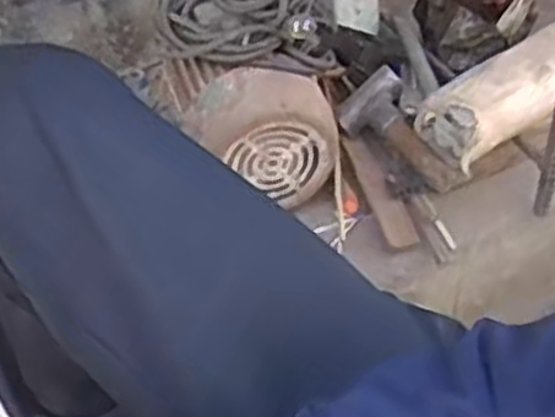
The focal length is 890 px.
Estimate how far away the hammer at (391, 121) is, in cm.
102.3
